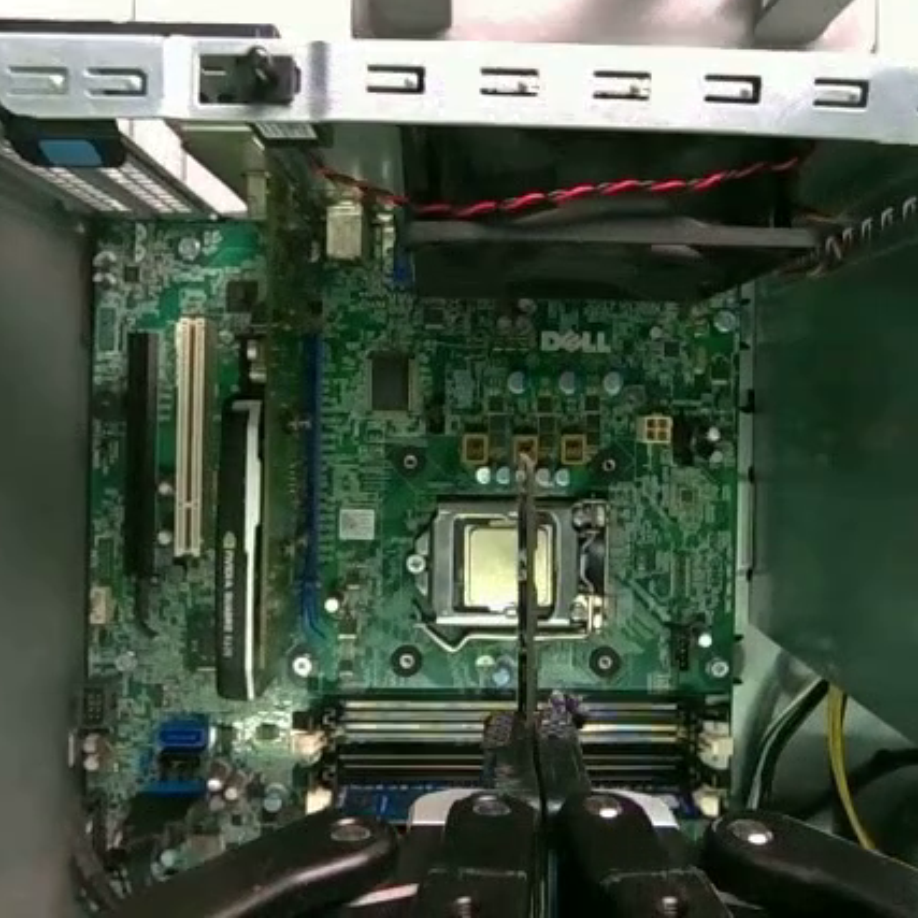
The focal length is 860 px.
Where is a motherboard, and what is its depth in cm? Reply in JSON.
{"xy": [319, 435], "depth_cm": 31.6}
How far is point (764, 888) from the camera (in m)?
0.10
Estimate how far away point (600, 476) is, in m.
0.32
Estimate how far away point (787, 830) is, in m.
0.11
